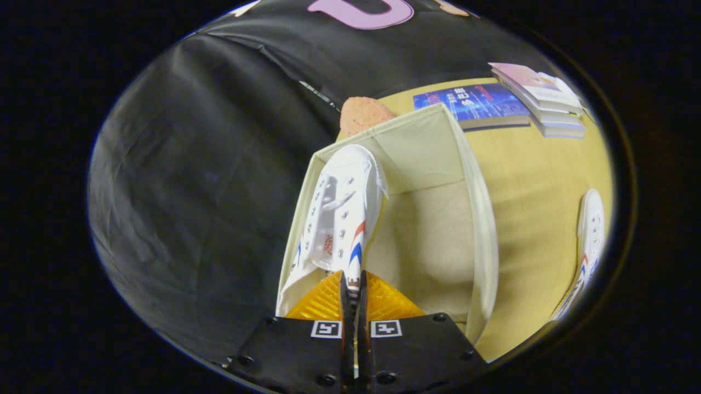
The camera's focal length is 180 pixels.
The 3D distance between point column 400, row 134 and the blue-covered book at column 473, row 104 comes to 278 millimetres.
Comparing the blue-covered book at column 473, row 104 with point column 283, row 211, the object at greater depth is point column 283, row 211.
The orange sponge at column 362, row 115 and point column 387, row 149 differ in depth, and the closer of them is point column 387, row 149.
Comparing point column 400, row 134 and point column 383, row 76, the smaller distance from the camera belongs to point column 400, row 134.
A string stretched from point column 387, row 149 to the orange sponge at column 362, row 115 would measure 240 millimetres.
Between point column 398, row 285 and point column 373, row 72, the object deeper in the scene is point column 373, row 72.
The photo places point column 282, row 88 at a depth of 523 millimetres.
